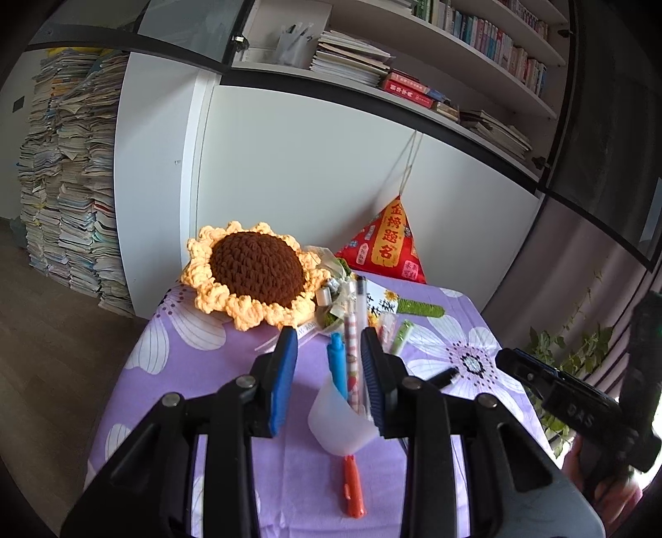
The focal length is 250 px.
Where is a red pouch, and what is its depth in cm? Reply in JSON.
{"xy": [382, 249], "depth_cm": 54.8}
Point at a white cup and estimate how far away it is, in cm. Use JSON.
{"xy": [343, 432], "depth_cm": 17.6}
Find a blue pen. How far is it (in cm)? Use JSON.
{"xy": [336, 348], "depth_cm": 15.6}
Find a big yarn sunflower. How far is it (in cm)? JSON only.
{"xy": [253, 275], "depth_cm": 29.1}
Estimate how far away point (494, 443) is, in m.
0.046
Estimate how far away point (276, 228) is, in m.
0.648
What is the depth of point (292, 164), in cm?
56.1
